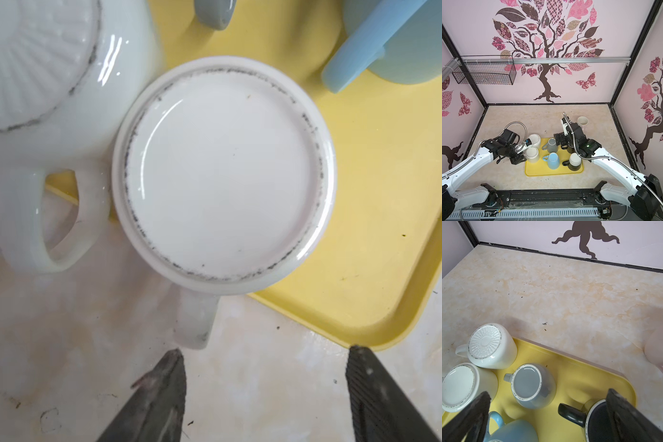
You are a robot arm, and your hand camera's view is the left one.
The yellow tray seen at 420,213 and the white mug seen at 222,173 are 14 cm apart.
Between the yellow tray seen at 420,213 and the white mug seen at 222,173, the one that comes first in depth is the white mug.
Measured across, the white mug seen at 222,173 comes to 8 cm.
